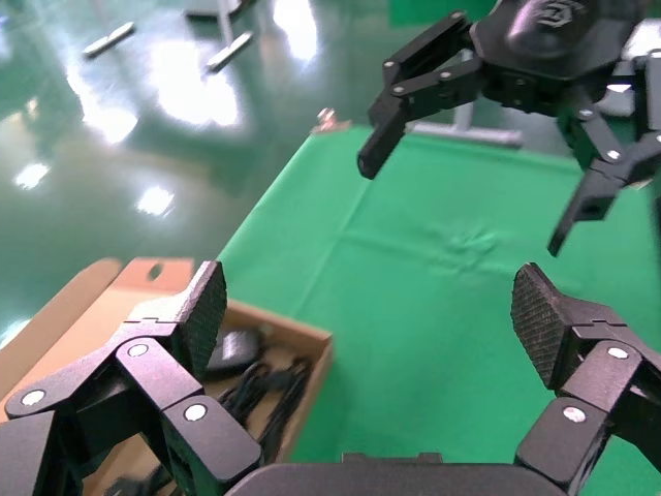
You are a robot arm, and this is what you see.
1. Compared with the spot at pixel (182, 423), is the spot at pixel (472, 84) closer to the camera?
No
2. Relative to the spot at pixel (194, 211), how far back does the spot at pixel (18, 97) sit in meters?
Around 0.75 m
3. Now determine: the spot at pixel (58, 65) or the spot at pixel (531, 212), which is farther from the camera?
The spot at pixel (58, 65)
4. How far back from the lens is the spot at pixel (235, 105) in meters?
Around 2.39 m
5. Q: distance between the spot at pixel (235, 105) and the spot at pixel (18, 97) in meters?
Around 1.28 m
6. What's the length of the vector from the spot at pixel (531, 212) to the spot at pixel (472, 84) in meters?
Around 0.48 m
